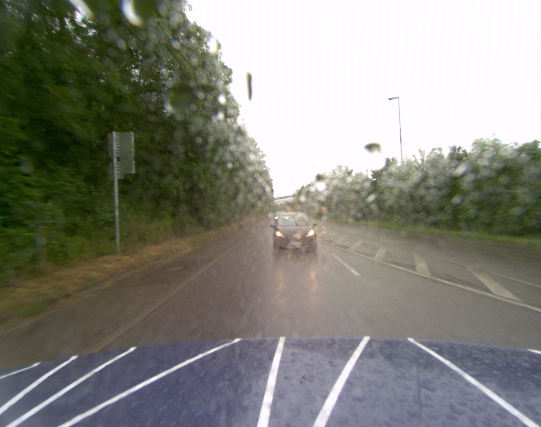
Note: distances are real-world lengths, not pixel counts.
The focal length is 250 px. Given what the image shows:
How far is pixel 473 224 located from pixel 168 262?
606 inches

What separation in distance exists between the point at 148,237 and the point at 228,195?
12.2 metres

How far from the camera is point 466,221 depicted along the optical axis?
14283mm

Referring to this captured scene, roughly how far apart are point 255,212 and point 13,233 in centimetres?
3872

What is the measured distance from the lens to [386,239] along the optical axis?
12302 mm

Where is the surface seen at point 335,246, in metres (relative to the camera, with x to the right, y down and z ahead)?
(2.94, 1.47, 11.00)

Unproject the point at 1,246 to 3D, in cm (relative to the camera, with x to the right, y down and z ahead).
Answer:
(-517, 63, 510)

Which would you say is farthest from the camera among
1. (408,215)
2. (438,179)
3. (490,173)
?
(408,215)

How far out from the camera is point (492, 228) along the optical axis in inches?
465

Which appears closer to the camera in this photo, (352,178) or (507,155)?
(507,155)

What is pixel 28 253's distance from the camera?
5.63m

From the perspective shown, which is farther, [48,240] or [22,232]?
[48,240]

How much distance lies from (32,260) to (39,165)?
21.7 ft

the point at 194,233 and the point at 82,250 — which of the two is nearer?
the point at 82,250

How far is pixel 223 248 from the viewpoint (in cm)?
1158

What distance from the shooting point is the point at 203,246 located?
13185mm

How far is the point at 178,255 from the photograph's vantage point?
34.3ft

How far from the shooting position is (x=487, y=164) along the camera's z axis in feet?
45.7

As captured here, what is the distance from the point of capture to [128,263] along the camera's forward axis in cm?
789

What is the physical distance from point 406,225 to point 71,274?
18.6 m

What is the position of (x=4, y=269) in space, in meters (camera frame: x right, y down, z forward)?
(-5.02, 1.06, 5.02)

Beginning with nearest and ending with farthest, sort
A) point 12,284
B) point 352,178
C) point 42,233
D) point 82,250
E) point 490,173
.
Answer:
1. point 12,284
2. point 42,233
3. point 82,250
4. point 490,173
5. point 352,178

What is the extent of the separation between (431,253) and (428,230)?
23.6 ft
